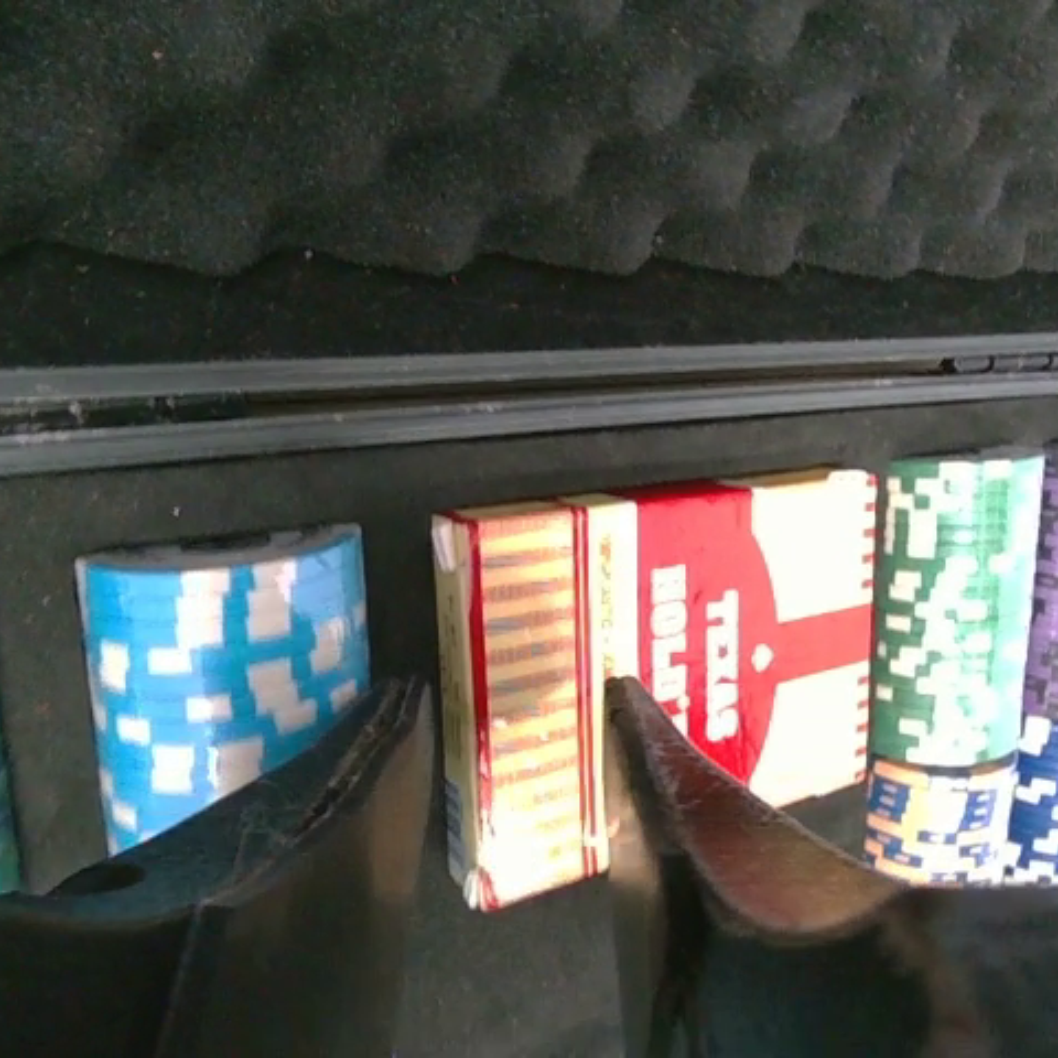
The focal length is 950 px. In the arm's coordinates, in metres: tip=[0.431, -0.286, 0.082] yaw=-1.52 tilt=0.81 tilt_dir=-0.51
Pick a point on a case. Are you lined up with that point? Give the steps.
Case: at (98, 276)
Where the gripper would land if it went straight down: (496, 686)
Gap right in the image ≈ -0.053 m
Gap up in the image ≈ 0.062 m
Image right, in the arm's axes = (cos(yaw), sin(yaw)) = (cos(-1.52), sin(-1.52)) = (0.051, -0.999)
Image up, in the arm's axes = (-sin(yaw), cos(yaw)) = (0.999, 0.051)
Move = gap right · image right + gap up · image up = -0.053 · (0.051, -0.999) + 0.062 · (0.999, 0.051) = (0.059, 0.056) m
Goal = tip + move = (0.431, -0.286) + (0.059, 0.056) = (0.490, -0.230) m
Distance to move = √(0.059² + 0.056²) = 0.081 m
Lined up (within 0.02 m)? 0.081 ≥ 0.02, so no
